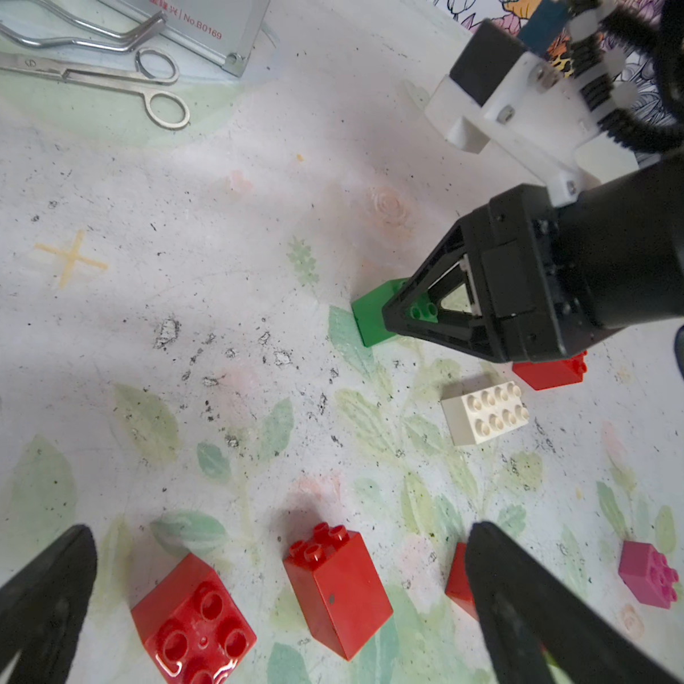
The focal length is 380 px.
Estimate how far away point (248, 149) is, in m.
0.273
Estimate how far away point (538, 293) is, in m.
0.147
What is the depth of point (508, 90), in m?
0.176
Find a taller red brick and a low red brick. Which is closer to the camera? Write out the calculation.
Taller red brick: at (337, 591), depth: about 17.8 cm
Low red brick: at (191, 621), depth: about 14.4 cm
Depths: 14.4 < 17.8
Answer: low red brick
